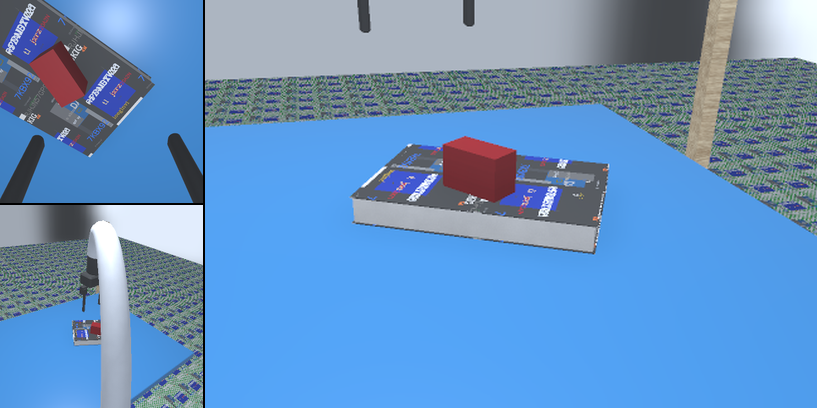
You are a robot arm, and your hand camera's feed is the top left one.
(1) Say whether the block at (60,74) is less than 260mm from the pincer tips.
Options: No | Yes
Solution: Yes
